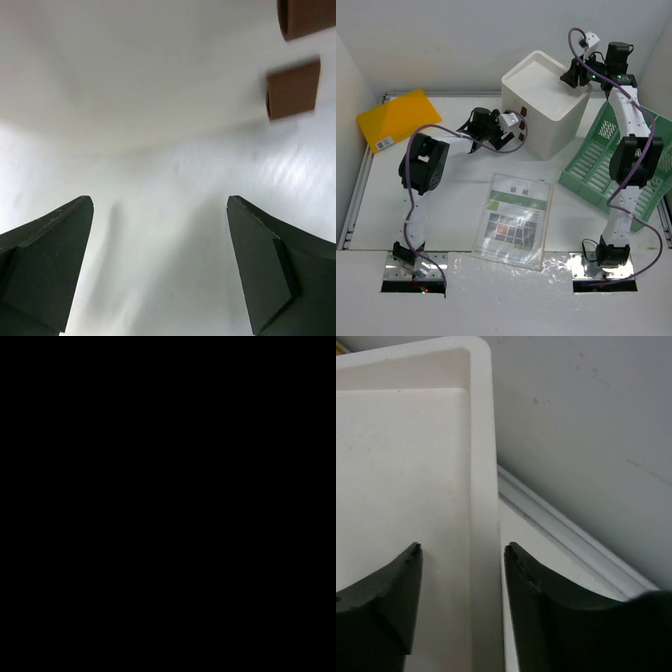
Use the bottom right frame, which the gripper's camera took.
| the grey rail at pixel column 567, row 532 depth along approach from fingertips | 187 mm |
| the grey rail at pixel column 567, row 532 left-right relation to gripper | right |
